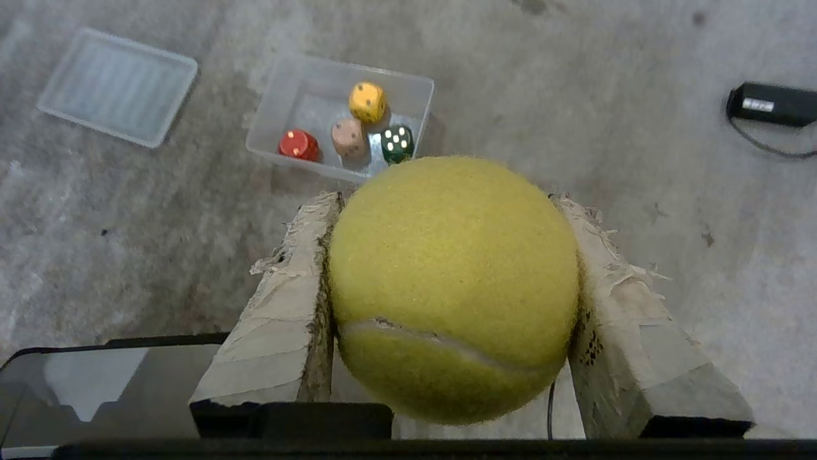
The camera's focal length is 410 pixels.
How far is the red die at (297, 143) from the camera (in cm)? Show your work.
True size ≈ 6.0 cm
Endpoints: (280, 140), (318, 147)
Apparent size = √((318 − 280)² + (147 − 140)²) = 39 px
Depth = focal length × true size / apparent size = 410 × 6.0 / 39 = 63.1 cm
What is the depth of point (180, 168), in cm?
73.0
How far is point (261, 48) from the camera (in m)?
0.766
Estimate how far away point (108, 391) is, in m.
0.407
